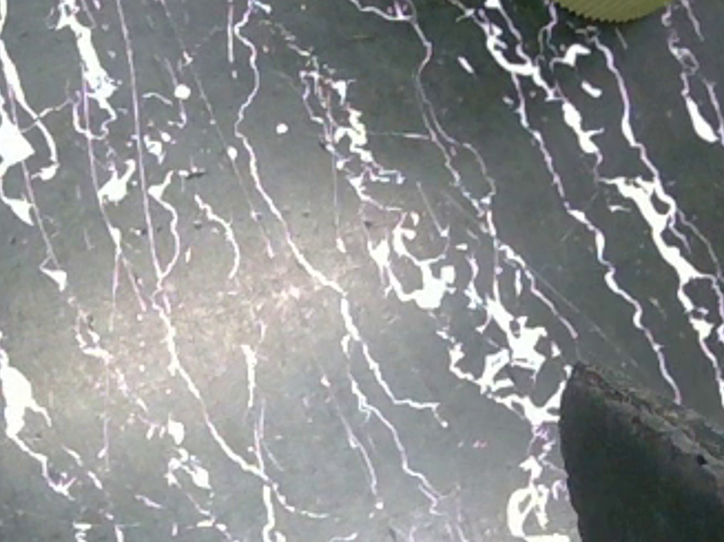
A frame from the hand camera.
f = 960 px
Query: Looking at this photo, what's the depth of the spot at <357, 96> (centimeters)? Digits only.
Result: 46.1
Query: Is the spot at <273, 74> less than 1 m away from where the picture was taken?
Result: Yes
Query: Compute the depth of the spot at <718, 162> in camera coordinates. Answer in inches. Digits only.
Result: 20.3
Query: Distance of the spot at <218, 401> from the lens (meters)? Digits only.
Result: 0.413
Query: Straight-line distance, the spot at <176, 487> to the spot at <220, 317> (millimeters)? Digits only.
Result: 75
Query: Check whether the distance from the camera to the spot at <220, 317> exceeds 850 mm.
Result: No
